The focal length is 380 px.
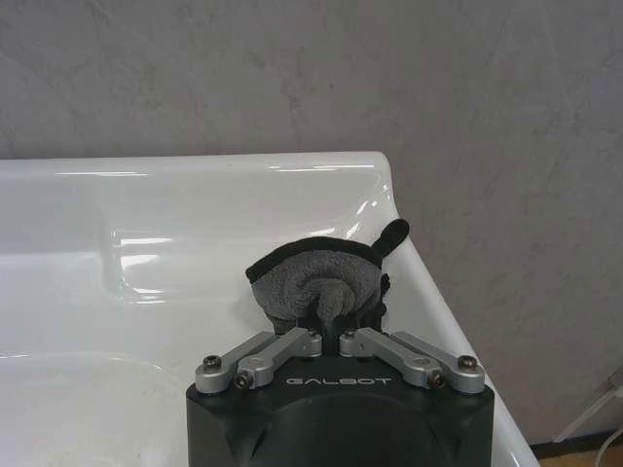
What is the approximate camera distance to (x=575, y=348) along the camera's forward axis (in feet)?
2.025

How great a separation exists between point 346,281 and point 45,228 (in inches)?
8.99

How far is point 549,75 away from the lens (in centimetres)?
30.9

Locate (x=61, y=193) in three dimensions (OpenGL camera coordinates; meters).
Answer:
(-0.172, 0.031, -0.266)

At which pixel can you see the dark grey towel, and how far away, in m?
[313,280], 0.193 m

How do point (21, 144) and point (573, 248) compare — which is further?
point (573, 248)

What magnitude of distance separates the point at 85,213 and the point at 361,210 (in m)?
0.204

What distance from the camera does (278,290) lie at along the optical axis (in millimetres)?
196

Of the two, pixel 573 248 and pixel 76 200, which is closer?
pixel 76 200

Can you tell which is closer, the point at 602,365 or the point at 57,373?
the point at 57,373

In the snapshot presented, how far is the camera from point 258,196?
0.943 ft

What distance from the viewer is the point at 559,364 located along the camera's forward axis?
64.2cm

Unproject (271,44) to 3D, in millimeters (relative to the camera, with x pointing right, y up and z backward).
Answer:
(-24, 130, -254)

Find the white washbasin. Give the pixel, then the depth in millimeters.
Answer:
[196,190], 280 millimeters

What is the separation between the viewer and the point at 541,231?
0.425 meters

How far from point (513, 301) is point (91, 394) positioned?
48.8 cm

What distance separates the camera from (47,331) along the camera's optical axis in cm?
24.6

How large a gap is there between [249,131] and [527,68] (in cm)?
22.8

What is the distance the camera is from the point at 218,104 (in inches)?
10.83
